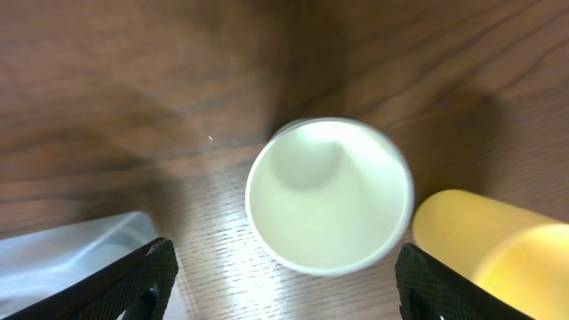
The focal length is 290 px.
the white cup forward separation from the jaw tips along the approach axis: 11.4 cm
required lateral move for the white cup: right
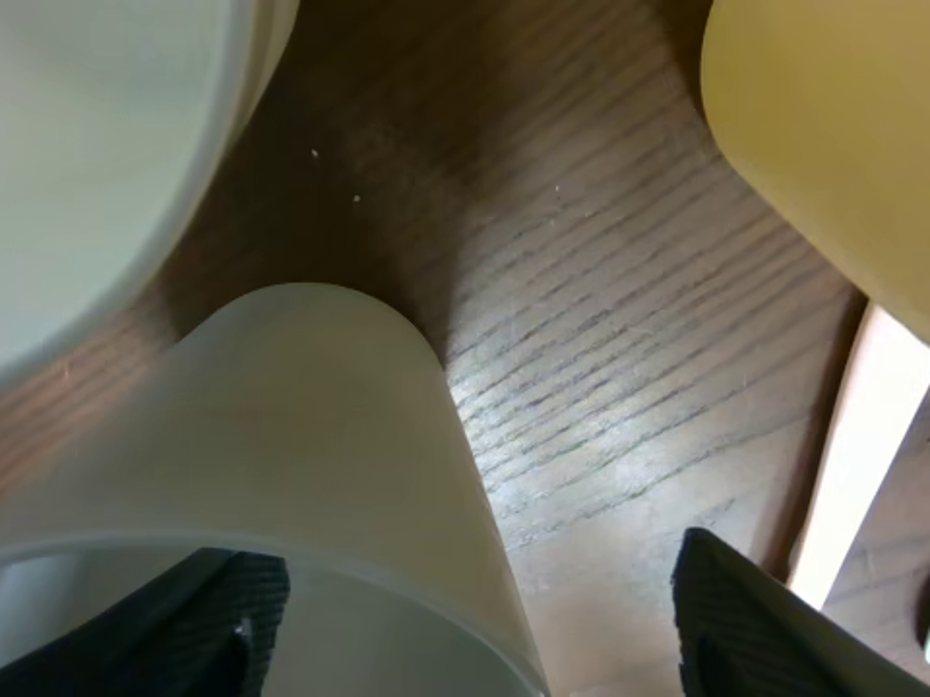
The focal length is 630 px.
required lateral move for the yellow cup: right
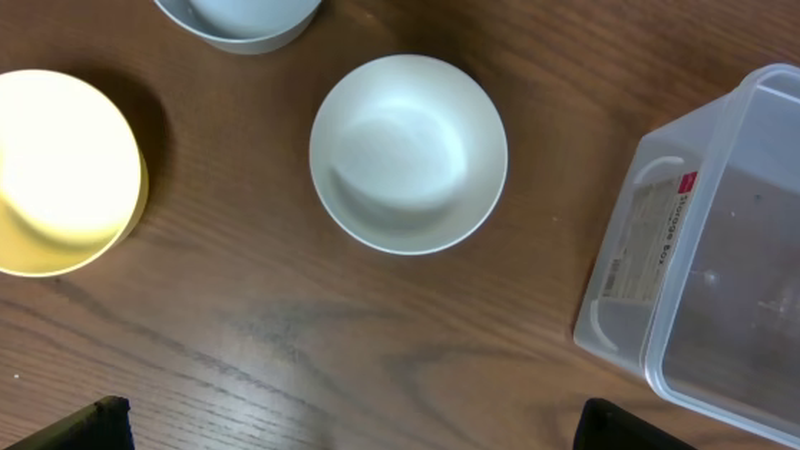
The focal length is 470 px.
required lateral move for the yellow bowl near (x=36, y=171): left
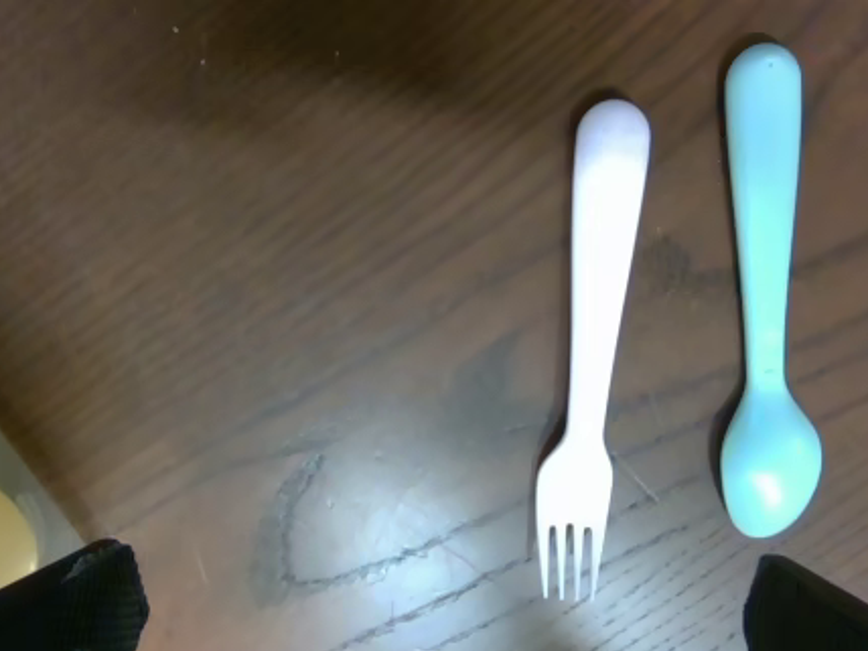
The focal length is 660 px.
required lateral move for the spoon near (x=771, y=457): right
